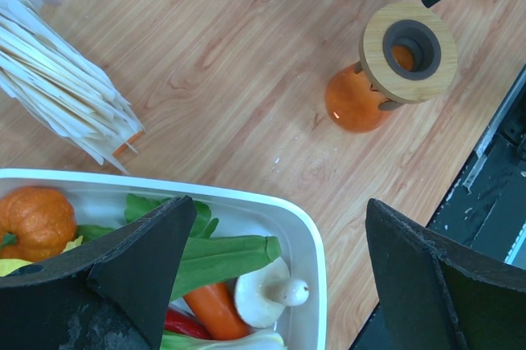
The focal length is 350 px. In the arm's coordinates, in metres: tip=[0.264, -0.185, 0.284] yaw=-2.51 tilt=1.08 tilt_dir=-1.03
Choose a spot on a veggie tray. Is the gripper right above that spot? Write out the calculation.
Veggie tray: at (247, 308)
Spot straight below the gripper: (239, 219)
Gap right in the picture ≈ 0.009 m
Gap up in the picture ≈ -0.092 m
Picture right, in the arm's axes = (cos(yaw), sin(yaw)) = (cos(-2.51), sin(-2.51)) = (-0.807, -0.590)
Picture up, in the arm's axes = (-sin(yaw), cos(yaw)) = (0.590, -0.807)
Move = gap right × picture right + gap up × picture up = 0.009 × (-0.807, -0.590) + (-0.092) × (0.590, -0.807) = (-0.062, 0.069) m
Goal = tip + move = (0.264, -0.185) + (-0.062, 0.069) = (0.202, -0.116) m
Length of the move = √((-0.062)² + 0.069²) = 0.093 m
Lined up (within 0.02 m)? 0.093 ≥ 0.02, so no
